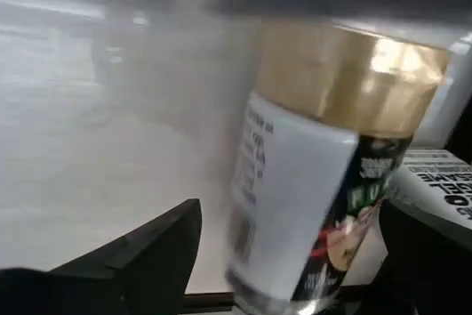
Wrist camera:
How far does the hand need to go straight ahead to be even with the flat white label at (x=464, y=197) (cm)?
0.8 cm in the pointing direction.
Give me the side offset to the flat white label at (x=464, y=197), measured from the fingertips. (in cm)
About 7.0 cm to the right, I think.
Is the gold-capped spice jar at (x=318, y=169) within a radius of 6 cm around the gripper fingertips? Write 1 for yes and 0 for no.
1
